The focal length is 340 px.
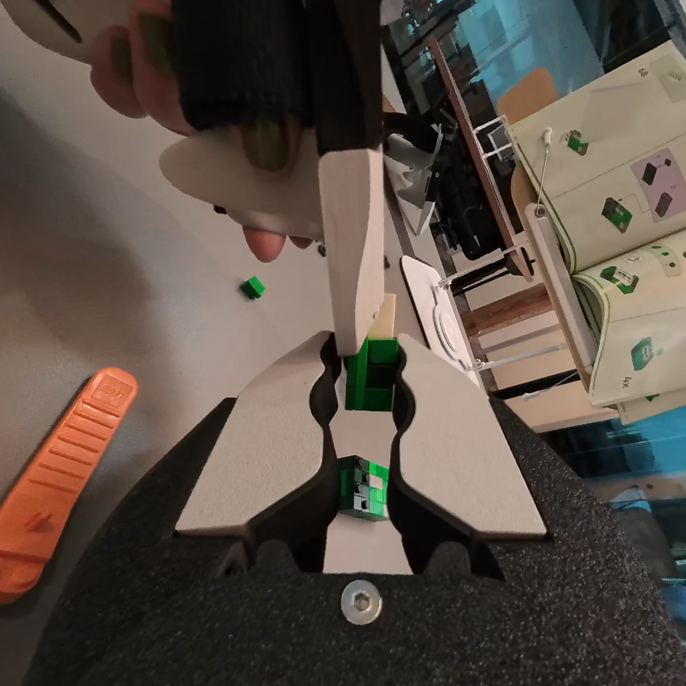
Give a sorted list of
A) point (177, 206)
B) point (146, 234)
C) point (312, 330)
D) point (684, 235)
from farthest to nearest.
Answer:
point (684, 235) > point (312, 330) > point (177, 206) > point (146, 234)

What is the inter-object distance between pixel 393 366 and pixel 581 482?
2.41 inches

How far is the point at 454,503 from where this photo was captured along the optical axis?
2.52 inches

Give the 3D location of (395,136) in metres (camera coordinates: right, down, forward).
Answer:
(0.081, -0.301, 0.525)

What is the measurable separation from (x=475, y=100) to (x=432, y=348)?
4729 mm

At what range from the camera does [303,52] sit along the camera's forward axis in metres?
0.08

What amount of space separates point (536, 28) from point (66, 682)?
5.29m

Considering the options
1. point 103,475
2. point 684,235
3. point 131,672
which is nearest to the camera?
point 131,672

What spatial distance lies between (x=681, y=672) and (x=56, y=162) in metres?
0.23

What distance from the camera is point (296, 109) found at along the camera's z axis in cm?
8.1

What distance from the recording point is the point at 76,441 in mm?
119

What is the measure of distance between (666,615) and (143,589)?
0.265ft

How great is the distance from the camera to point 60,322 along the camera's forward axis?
135 mm

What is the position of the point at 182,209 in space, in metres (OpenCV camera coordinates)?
(-0.086, -0.071, 0.200)

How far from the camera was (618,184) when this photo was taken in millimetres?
360

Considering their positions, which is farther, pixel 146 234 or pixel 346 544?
pixel 346 544

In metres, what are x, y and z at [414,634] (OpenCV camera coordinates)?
(0.010, 0.039, 0.043)

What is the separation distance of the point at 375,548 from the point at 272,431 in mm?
186

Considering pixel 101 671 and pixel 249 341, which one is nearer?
pixel 101 671

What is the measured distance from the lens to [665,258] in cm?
33.7

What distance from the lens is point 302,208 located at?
9.7cm

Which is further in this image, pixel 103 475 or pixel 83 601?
pixel 103 475

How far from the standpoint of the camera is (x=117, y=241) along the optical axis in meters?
0.16
